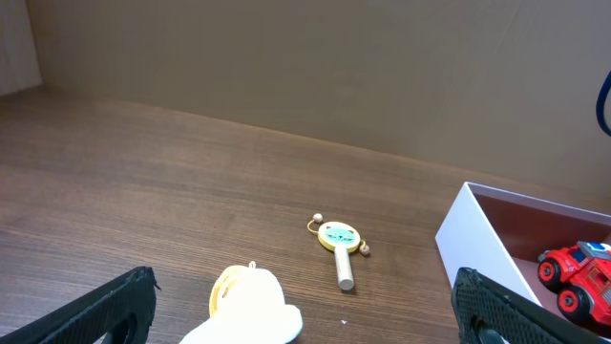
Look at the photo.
(1) To get the wheel at (548, 266) out of the picture by the longest sideways route, do I slide it right or left?
Solution: Left
(2) To group a napkin with the wheel at (548, 266), which side of the photo, right or left, should it be placed on?
Solution: Right
(3) Would you agree or disagree with calling it a mistake to say the red toy fire truck at (576, 266) is right of the gripper from the camera's view?
Solution: Disagree
